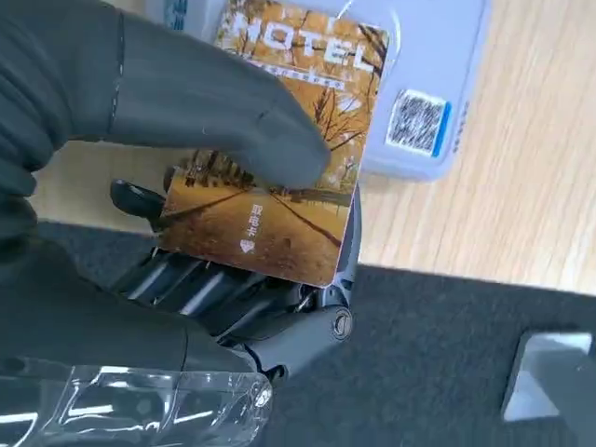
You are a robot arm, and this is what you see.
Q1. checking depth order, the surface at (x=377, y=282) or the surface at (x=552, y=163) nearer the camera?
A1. The surface at (x=552, y=163).

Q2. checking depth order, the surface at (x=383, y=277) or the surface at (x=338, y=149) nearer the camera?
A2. The surface at (x=338, y=149).

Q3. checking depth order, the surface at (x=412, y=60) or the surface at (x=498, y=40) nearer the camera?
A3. The surface at (x=412, y=60).

